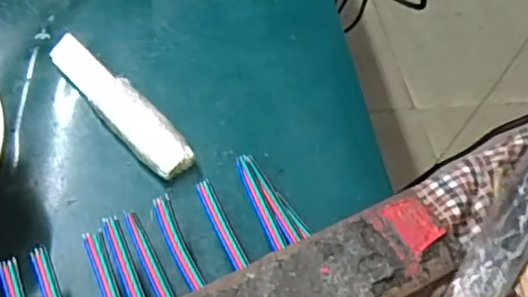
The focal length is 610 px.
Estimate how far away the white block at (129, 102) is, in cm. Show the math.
Opposite edges: (58, 40), (184, 171)
True span ~ 8.6 cm
Apparent span = sqrt((184 - 58)**2 + (171 - 40)**2) = 182 px
Distance = focal length * true span / apparent span = 610 * 8.6 / 182 = 28.8 cm
